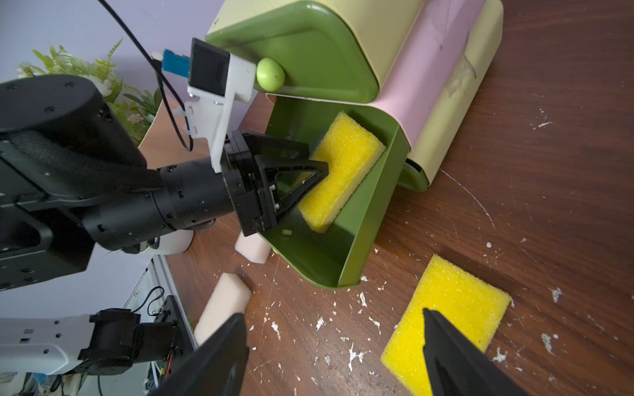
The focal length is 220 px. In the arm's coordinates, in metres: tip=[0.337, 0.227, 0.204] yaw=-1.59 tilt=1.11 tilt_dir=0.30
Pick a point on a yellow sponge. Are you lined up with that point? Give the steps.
Yellow sponge: at (346, 161)
Going straight down, the gripper lands at: (423, 338)
Error right in the image ≈ -0.027 m
Error up in the image ≈ 0.157 m
Image right, in the arm's axes = (cos(yaw), sin(yaw)) = (cos(-1.59), sin(-1.59)) = (-0.019, -1.000)
Image up, in the arm's axes = (-sin(yaw), cos(yaw)) = (1.000, -0.019)
Move = error right × image right + error up × image up = -0.027 × (-0.019, -1.000) + 0.157 × (1.000, -0.019) = (0.158, 0.024) m
Target = tip + move = (0.337, 0.227) + (0.158, 0.024) = (0.495, 0.251) m
Distance to move = √(0.158² + 0.024²) = 0.160 m
Lined up (within 0.02 m)? 0.160 ≥ 0.02, so no
